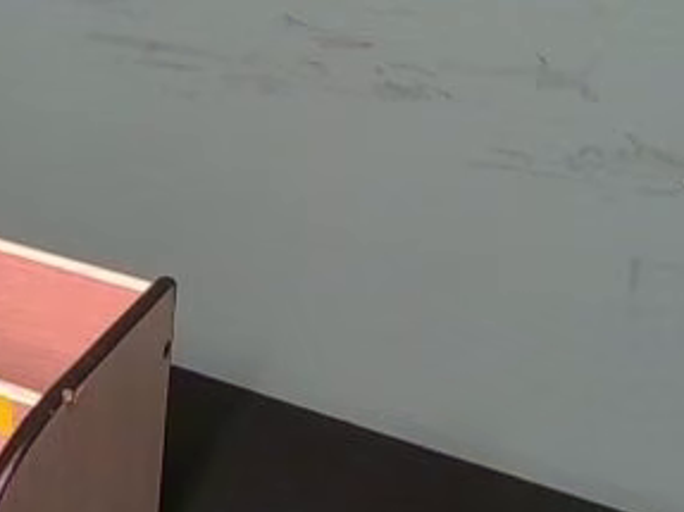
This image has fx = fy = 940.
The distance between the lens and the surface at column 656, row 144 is 0.381m.
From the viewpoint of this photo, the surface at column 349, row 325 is 0.457m away.
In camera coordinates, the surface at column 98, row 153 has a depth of 0.460m.
